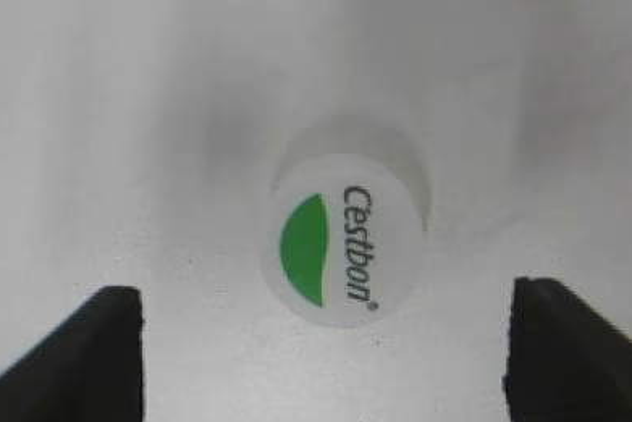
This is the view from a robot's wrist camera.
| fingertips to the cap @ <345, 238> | 1.0 in |
